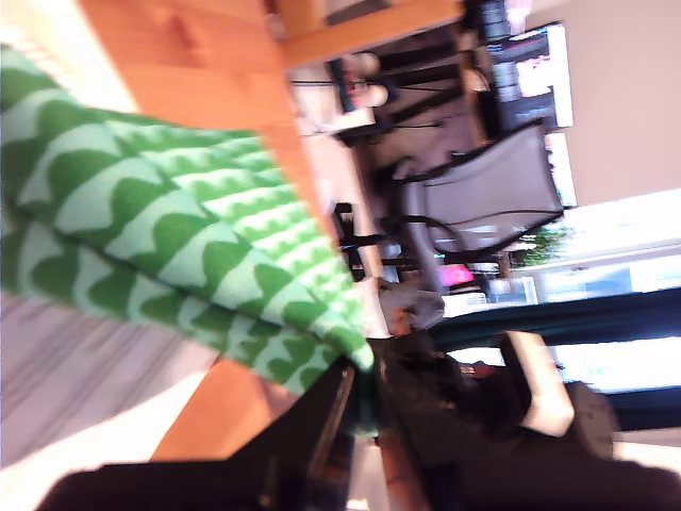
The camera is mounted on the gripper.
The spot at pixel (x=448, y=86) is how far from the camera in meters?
2.53 m.
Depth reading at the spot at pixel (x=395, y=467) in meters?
0.10 m.
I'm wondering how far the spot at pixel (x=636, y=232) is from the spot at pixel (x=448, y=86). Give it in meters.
1.61 m.
